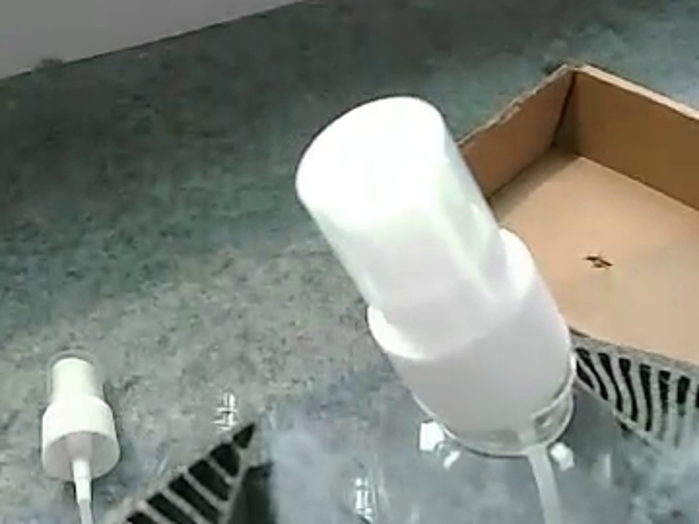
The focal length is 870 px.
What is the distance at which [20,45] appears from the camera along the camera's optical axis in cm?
44.9

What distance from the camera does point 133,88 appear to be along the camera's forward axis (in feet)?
1.475

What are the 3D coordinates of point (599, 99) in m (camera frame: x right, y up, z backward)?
(0.112, 0.073, -0.402)

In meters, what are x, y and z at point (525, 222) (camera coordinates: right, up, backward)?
(0.078, 0.017, -0.390)

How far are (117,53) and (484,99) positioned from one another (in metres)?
0.199

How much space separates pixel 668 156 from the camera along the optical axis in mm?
395

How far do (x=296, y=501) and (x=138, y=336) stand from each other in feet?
0.679

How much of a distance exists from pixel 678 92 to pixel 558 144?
0.089 m

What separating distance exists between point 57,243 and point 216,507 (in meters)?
0.268

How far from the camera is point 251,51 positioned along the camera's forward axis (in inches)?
19.10

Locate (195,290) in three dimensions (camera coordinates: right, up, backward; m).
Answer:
(-0.059, -0.011, -0.335)

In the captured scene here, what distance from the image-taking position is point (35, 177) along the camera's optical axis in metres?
0.389

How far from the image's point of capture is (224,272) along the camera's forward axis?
1.126ft

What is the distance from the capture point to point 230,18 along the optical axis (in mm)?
516

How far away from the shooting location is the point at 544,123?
0.417m

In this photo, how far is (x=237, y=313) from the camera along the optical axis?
1.069 feet
